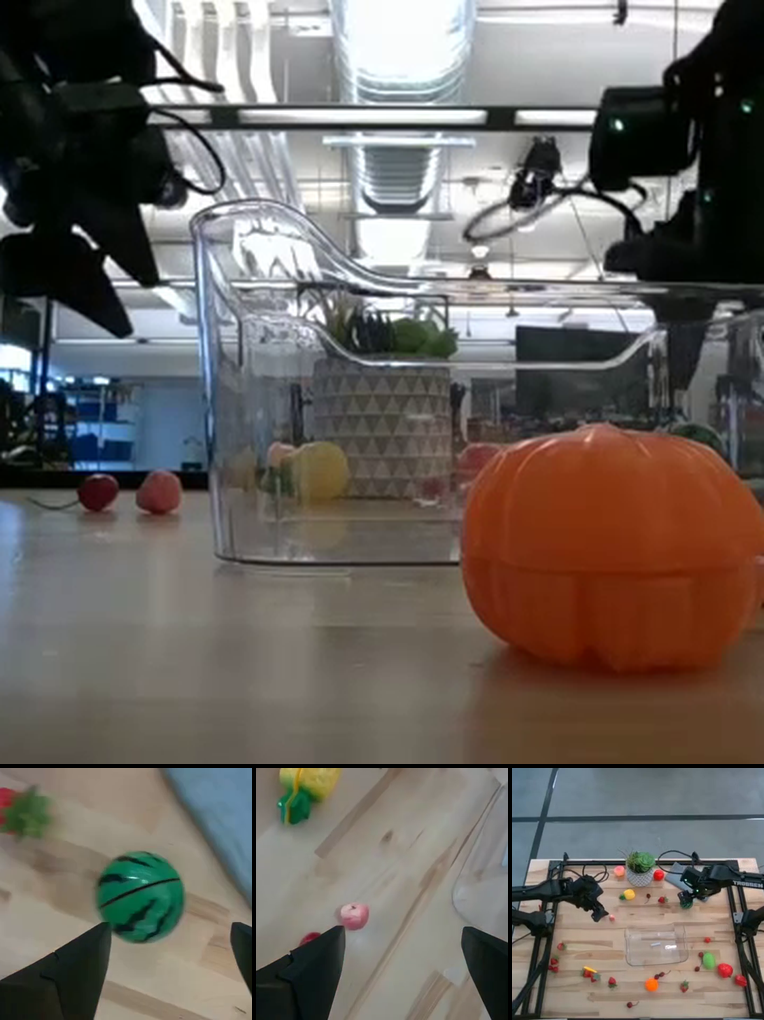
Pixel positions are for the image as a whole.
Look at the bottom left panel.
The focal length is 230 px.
### What distance is the strawberry seen at (16, 806) from the robot's fingertips?
Options: 5 inches | 22 inches | 11 inches | 43 inches
5 inches

### hmm, the striped green melon seen at (141, 897)... left of my hand or right?
Options: right | left
left

### How far forward is the striped green melon seen at (141, 897), measured from the fingertips along where the gripper points?
Options: 2 inches | 1 inch
1 inch

